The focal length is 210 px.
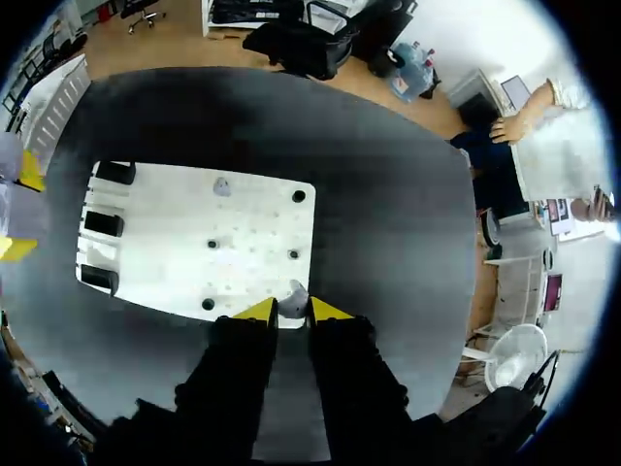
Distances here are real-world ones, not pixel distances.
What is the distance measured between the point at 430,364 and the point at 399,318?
0.15 m

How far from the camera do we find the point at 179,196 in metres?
0.19

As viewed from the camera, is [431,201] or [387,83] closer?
[431,201]

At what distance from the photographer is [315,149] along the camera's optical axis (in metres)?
0.24

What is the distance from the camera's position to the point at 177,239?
18.3cm

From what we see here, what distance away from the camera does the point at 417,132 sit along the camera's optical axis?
0.31 meters

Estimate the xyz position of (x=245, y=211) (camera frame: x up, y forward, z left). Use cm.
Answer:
(1.5, 20.5, 5.5)

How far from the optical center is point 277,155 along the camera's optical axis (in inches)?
9.03

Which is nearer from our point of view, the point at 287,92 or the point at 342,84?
the point at 287,92

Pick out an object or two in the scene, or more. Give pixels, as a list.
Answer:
- small pale earbud (294,290)

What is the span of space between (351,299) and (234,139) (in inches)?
9.22

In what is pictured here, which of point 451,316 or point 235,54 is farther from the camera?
point 235,54

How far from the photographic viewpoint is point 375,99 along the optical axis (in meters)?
1.31

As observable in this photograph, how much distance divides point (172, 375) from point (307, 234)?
23.8 cm

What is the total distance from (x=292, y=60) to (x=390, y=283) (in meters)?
0.99

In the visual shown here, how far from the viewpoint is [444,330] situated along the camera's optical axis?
0.26 meters

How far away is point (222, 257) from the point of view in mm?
192

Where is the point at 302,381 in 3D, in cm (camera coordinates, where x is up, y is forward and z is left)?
(-18.6, 19.6, -0.4)
